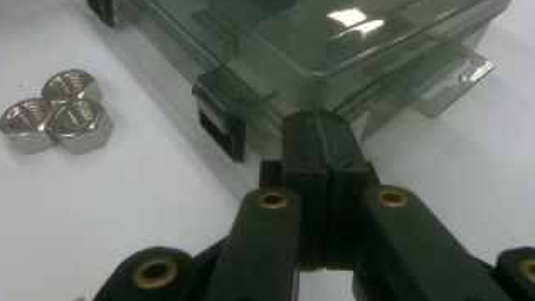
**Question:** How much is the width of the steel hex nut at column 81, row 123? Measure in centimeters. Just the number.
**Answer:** 2.4

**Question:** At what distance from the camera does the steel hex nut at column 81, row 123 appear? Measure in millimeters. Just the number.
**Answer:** 149

